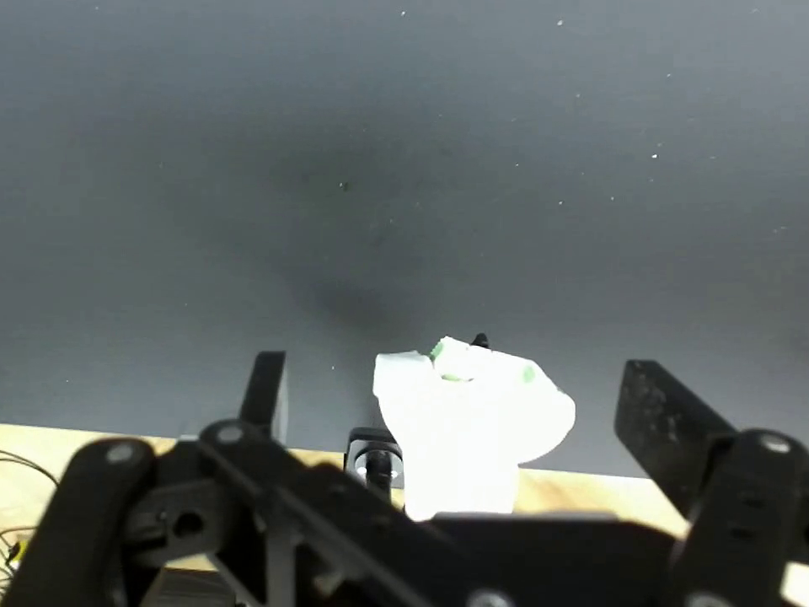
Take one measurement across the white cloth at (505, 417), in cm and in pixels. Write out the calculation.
True span ≈ 11.9 cm
Edges: (399, 445), (572, 400)
Apparent span = sqrt((572 - 399)^2 + (445 - 400)^2) = 179 px
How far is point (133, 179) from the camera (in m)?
0.556
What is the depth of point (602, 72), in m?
0.496
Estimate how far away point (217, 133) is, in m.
0.530
